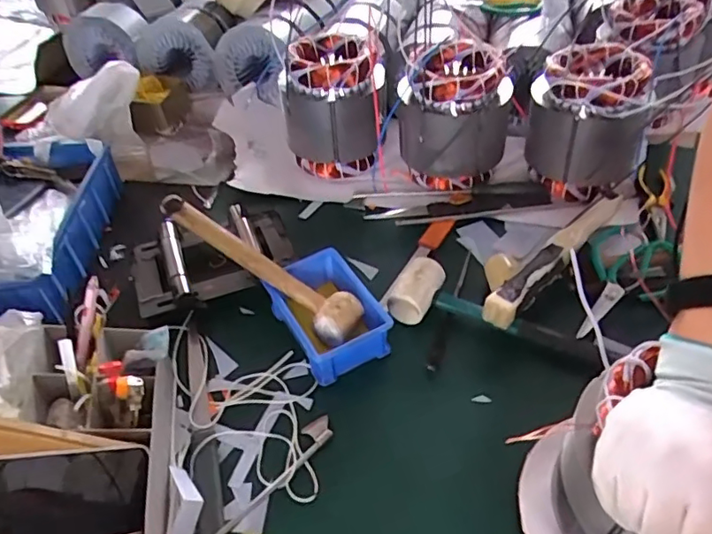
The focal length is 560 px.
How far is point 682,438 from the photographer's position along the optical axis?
0.307 meters

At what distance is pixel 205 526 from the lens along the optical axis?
1.690 feet

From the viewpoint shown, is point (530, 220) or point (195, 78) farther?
point (195, 78)

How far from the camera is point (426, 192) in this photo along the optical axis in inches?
32.40

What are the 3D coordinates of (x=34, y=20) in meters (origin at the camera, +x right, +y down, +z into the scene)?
(-0.839, -0.643, 1.501)

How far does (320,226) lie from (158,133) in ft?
1.331

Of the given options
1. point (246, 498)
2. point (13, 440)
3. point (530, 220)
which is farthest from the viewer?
point (530, 220)

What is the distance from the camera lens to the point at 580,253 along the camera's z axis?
68.3 centimetres

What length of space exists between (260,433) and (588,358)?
0.356 meters

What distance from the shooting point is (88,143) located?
83.4 cm

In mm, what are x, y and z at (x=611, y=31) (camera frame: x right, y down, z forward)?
(393, -362, 852)

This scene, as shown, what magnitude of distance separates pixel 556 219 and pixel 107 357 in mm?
585

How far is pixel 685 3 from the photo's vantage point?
0.825 metres

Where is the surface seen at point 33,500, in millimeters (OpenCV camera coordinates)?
(-437, 317, 780)

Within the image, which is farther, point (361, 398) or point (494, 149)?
point (494, 149)

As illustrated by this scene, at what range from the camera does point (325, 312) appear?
0.613 metres

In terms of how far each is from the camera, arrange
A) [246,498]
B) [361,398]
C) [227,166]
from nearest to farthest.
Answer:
[246,498]
[361,398]
[227,166]

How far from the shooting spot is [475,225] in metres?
0.766

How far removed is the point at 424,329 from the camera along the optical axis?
65.0cm

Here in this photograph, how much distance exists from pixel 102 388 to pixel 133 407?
1.45 inches

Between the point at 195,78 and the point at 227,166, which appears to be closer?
the point at 227,166

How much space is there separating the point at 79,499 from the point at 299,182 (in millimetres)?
557

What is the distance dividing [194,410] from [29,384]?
0.154 m
